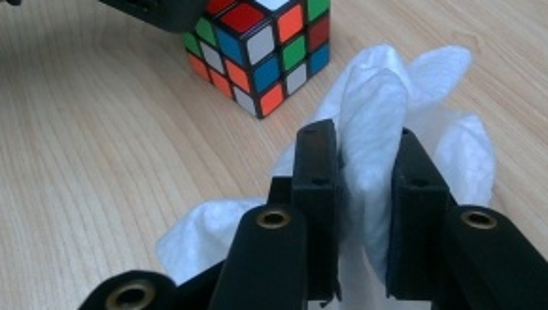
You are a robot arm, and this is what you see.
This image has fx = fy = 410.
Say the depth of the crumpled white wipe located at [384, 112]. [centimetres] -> about 9.0 cm
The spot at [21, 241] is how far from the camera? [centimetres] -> about 19.2 cm
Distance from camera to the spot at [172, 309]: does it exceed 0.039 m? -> yes
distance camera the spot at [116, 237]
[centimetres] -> about 18.8 cm
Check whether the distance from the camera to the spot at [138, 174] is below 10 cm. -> no
